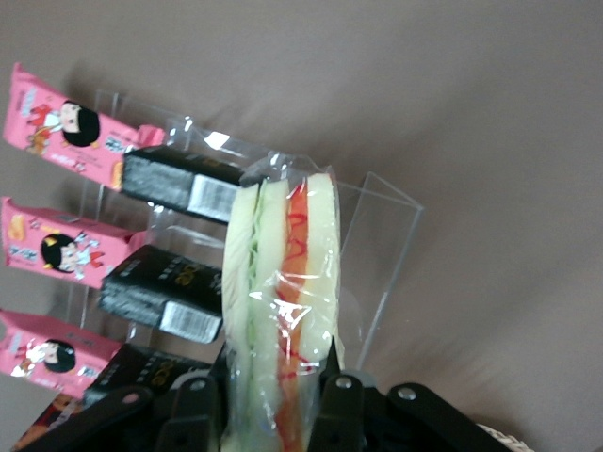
The camera sees the sandwich at [283, 283] at a depth of 13.2 centimeters.
The spot at pixel [502, 31] appears at a camera distance of 29.8 centimeters.
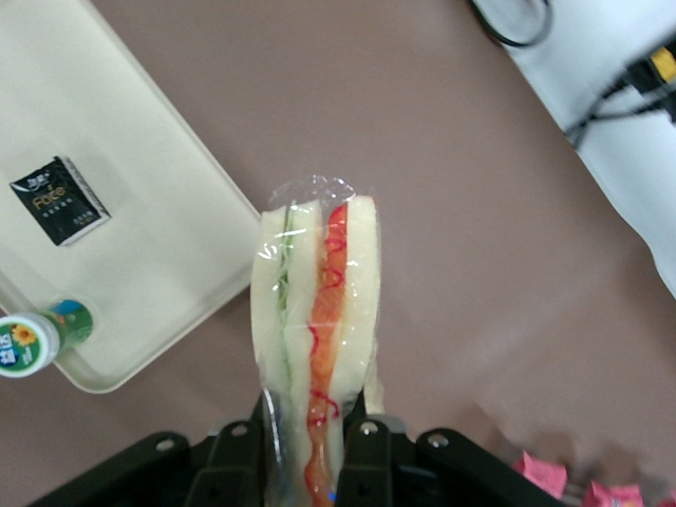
The camera sees the spot at pixel [167, 397] at a depth of 45.4 centimeters.
The spot at pixel [143, 242] appears at a camera distance of 43.4 centimeters.
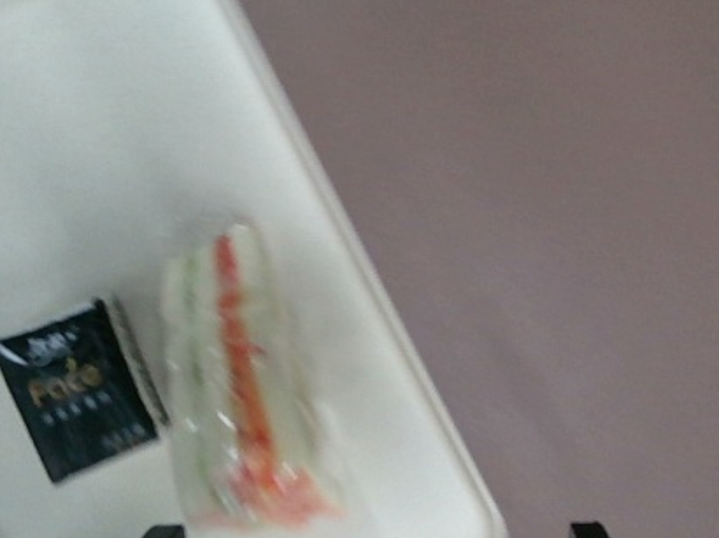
The camera sees the sandwich at [237, 388] at a depth of 30.1 centimeters.
The tray at [18, 142] appears at a camera distance of 35.1 centimeters.
